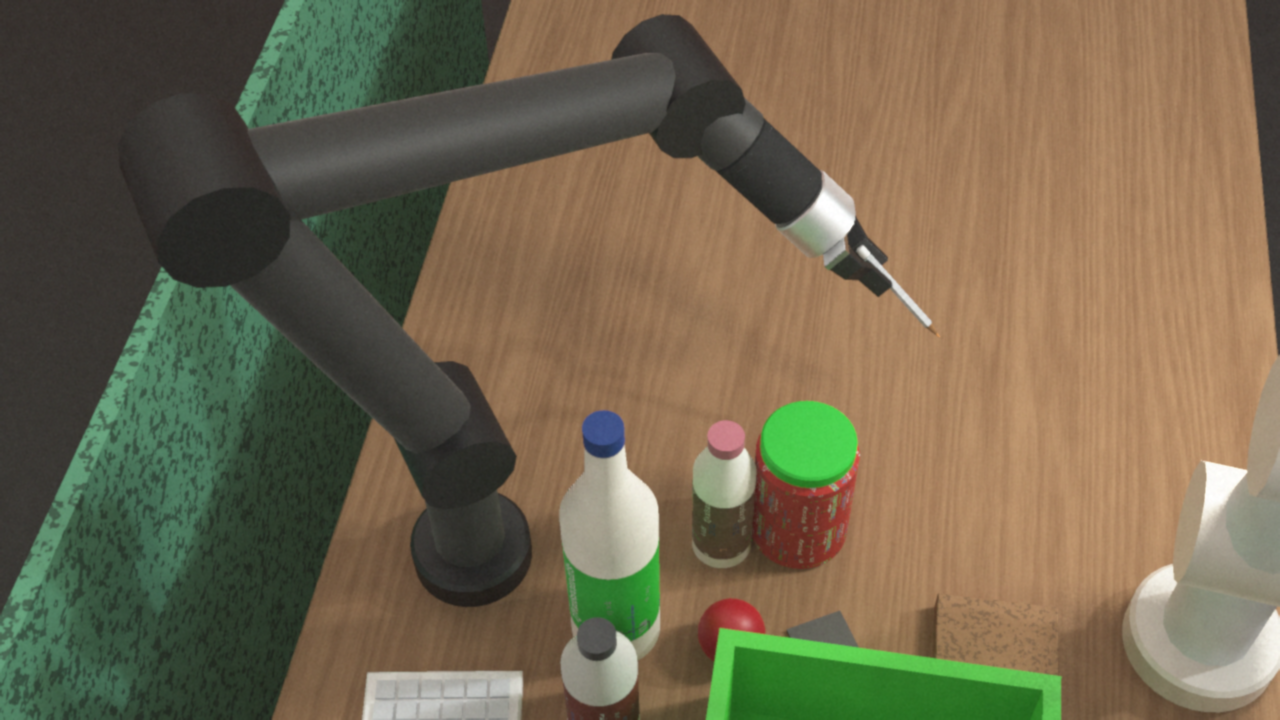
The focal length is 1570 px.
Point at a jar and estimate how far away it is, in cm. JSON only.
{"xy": [804, 484], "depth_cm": 126.9}
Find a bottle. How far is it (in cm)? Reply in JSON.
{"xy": [611, 539], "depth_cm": 117.0}
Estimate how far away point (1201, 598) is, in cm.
122.4
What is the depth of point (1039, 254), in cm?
159.2
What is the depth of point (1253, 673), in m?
1.27
